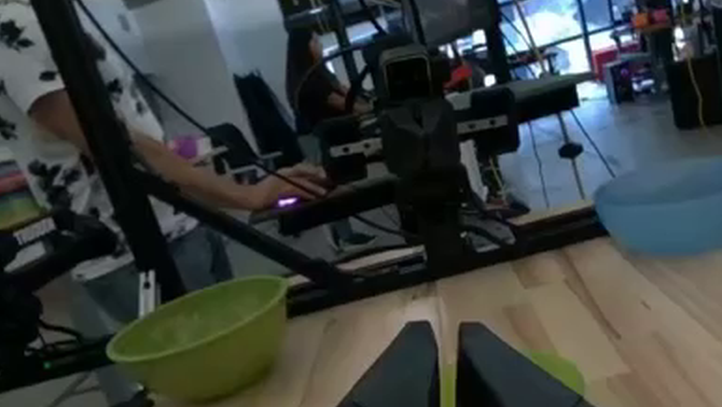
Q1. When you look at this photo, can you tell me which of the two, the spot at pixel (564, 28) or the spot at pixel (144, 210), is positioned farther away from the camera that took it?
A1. The spot at pixel (564, 28) is further.

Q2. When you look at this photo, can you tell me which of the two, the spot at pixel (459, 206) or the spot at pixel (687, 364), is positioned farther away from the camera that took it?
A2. The spot at pixel (459, 206) is further.

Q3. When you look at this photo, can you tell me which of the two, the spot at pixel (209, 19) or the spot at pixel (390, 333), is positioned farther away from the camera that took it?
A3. The spot at pixel (209, 19) is further.

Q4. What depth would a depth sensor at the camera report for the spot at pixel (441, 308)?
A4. It's roughly 66.4 cm from the lens.

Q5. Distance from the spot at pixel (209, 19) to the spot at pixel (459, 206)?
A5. 484.8 cm or so.

